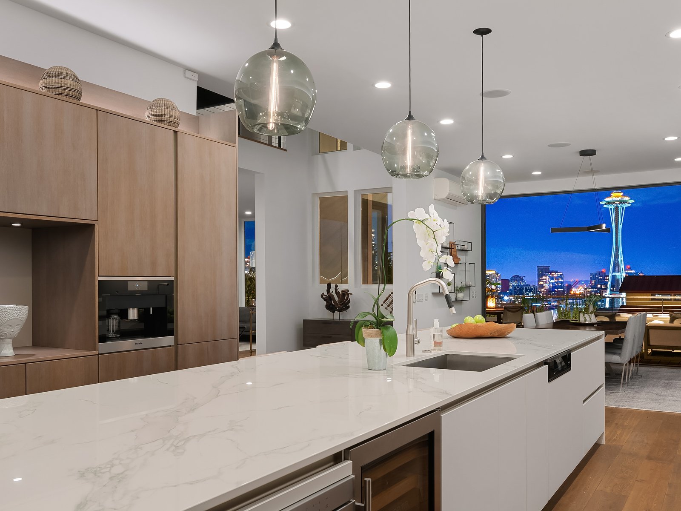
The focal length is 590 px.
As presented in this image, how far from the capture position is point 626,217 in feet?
29.1

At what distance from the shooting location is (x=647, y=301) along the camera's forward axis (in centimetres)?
861

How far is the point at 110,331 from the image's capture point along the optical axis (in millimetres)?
3323

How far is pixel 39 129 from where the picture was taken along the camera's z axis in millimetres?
2965

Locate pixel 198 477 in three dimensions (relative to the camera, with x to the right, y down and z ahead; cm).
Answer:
(-25, 40, 104)

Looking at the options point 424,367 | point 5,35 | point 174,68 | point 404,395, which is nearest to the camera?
point 404,395

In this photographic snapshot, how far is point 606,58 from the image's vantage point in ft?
13.1

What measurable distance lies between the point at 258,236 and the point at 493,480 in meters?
5.89

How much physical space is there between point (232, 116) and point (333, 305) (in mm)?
4323

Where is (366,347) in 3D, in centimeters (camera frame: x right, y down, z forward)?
(10, 35, 226)

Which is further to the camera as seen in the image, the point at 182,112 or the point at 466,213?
the point at 466,213

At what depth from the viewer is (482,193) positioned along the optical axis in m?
3.64

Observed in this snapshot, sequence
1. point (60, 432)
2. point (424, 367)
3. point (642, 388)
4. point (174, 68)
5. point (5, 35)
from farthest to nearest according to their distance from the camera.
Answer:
point (642, 388), point (174, 68), point (5, 35), point (424, 367), point (60, 432)

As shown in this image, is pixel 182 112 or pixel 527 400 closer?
pixel 527 400

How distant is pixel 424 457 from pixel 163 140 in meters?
2.69

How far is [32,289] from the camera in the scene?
350 cm

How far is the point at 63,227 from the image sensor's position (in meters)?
3.31

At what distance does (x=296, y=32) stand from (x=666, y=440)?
12.9 feet

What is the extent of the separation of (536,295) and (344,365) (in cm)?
753

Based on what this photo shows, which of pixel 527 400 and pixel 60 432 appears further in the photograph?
pixel 527 400

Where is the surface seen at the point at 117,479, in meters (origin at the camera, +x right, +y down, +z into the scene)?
(-0.39, 0.40, 1.03)

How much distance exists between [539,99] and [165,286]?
10.9 ft

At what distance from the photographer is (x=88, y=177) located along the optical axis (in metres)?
3.18
